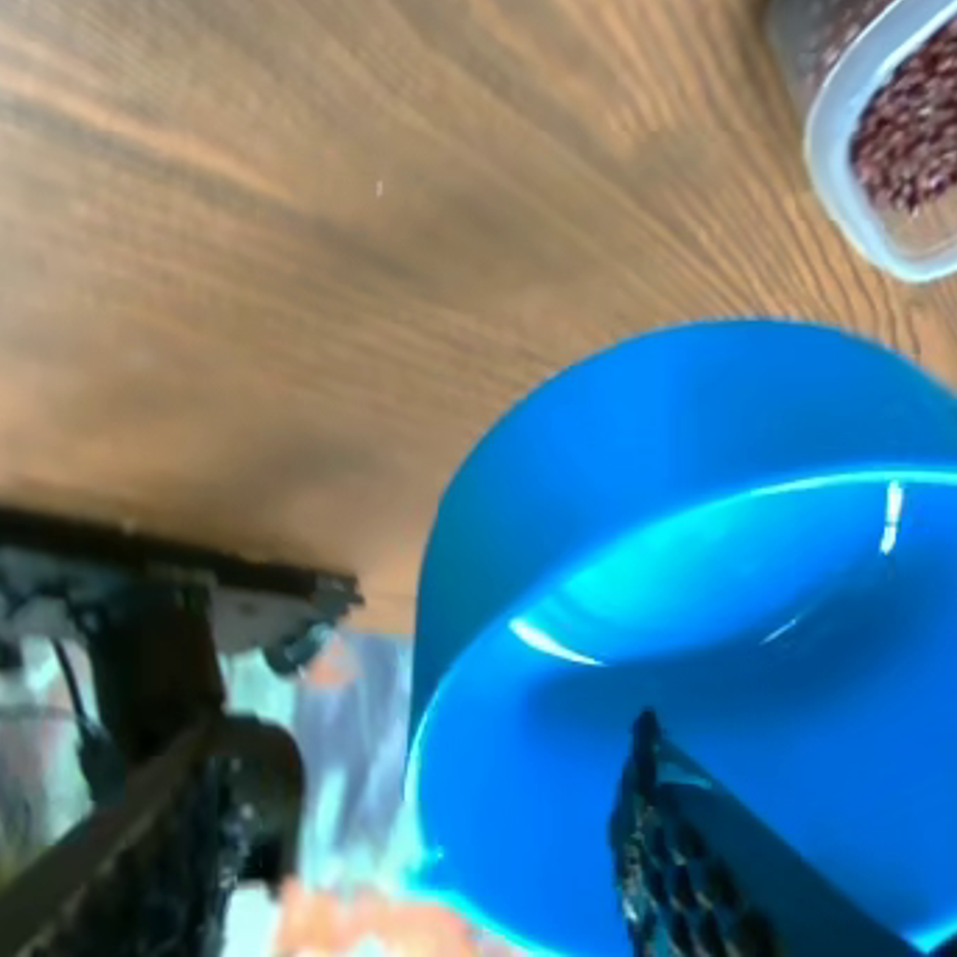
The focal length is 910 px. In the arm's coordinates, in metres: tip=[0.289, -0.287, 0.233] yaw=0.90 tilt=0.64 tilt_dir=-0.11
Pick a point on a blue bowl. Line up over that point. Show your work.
Blue bowl: pixel (757, 548)
Going straight down, the gripper lands: above the image
Gap right in the image ≈ 0.061 m
Gap up in the image ≈ -0.026 m
Image right, in the arm's axes = (cos(yaw), sin(yaw)) = (cos(0.90), sin(0.90)) = (0.622, 0.783)
Image up, in the arm's axes = (-sin(yaw), cos(yaw)) = (-0.783, 0.622)
Move = gap right * image right + gap up * image up = 0.061 * (0.622, 0.783) + (-0.026) * (-0.783, 0.622) = (0.058, 0.032) m
New position = tip + move = (0.289, -0.287) + (0.058, 0.032) = (0.347, -0.255) m
Length of the move = sqrt(0.058^2 + 0.032^2) = 0.066 m
Lined up before moving (within 0.02 m)? 0.066 >= 0.02, so no
